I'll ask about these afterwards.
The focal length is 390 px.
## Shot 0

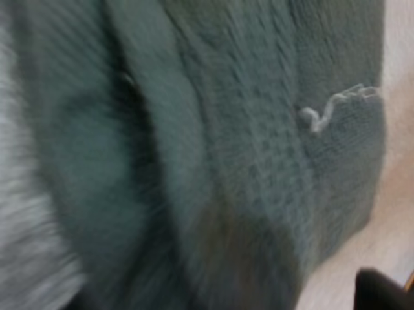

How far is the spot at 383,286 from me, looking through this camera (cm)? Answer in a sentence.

The spot at 383,286 has a depth from the camera of 6.7 centimetres.

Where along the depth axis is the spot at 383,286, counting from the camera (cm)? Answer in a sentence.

The spot at 383,286 has a depth from the camera of 6.7 centimetres.

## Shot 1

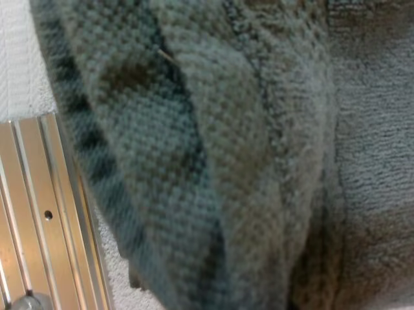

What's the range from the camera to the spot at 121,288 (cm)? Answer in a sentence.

The camera sees the spot at 121,288 at a depth of 24.0 centimetres.

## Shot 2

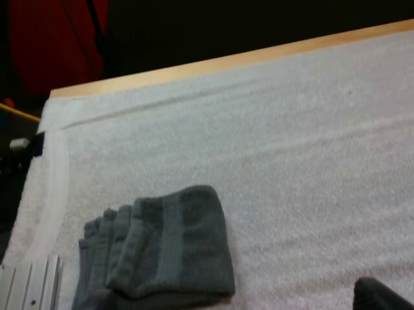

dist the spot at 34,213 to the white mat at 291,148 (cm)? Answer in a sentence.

distance from the spot at 34,213 to the white mat at 291,148 is roughly 38.5 centimetres

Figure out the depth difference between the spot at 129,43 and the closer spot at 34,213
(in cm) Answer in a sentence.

Behind the spot at 34,213, at a greater camera distance, sits the spot at 129,43, by 72.0 centimetres.

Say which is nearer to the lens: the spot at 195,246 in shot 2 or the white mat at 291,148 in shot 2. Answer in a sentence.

Out of the spot at 195,246 in shot 2 and the white mat at 291,148 in shot 2, closest to the camera is the spot at 195,246 in shot 2.

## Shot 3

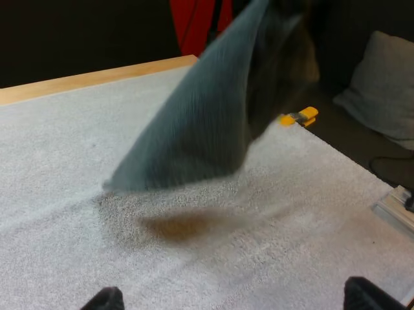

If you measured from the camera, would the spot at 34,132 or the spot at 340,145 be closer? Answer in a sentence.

Comparing the spot at 34,132 with the spot at 340,145, the nearer to the camera is the spot at 34,132.

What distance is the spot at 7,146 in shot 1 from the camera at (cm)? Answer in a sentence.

In camera coordinates, the spot at 7,146 in shot 1 has a depth of 23.8 centimetres.

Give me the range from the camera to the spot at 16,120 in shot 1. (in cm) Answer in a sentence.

The z-distance from the camera to the spot at 16,120 in shot 1 is 23.5 centimetres.

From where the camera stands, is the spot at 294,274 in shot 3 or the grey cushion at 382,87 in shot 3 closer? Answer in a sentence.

Looking at the spot at 294,274 in shot 3 and the grey cushion at 382,87 in shot 3, what sits nearer the lens is the spot at 294,274 in shot 3.

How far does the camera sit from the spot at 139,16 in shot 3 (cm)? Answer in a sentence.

The range from the camera to the spot at 139,16 in shot 3 is 133.5 centimetres.

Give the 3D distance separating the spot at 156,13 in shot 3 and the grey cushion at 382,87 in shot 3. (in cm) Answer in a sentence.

The distance separating the spot at 156,13 in shot 3 and the grey cushion at 382,87 in shot 3 is roughly 78.6 centimetres.

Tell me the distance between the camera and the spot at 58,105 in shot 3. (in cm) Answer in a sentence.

Looking through the camera, the spot at 58,105 in shot 3 is about 68.1 centimetres away.

